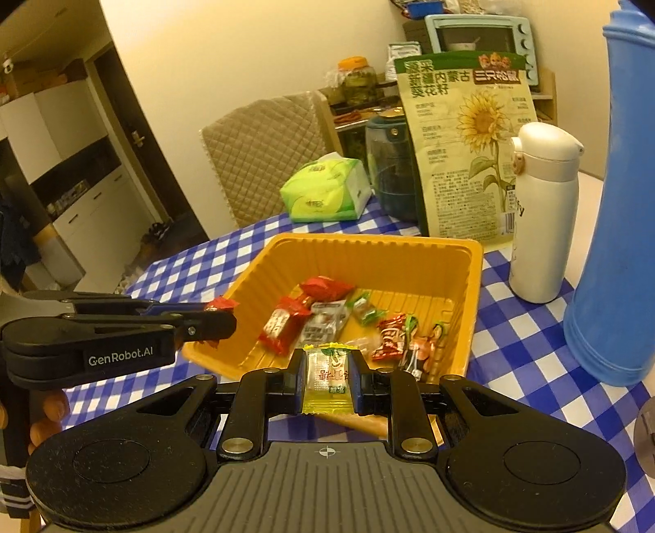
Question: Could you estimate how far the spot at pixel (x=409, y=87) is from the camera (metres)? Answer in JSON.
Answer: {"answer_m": 0.291}

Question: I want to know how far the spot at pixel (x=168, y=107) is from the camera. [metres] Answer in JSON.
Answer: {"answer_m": 1.039}

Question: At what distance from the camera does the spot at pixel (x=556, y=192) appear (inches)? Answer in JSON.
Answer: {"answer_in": 7.8}

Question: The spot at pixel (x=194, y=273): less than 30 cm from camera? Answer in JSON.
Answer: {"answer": false}

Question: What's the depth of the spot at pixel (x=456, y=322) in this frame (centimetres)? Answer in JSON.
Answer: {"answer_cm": 26.0}

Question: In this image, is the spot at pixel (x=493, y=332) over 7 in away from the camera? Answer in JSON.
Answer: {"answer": true}

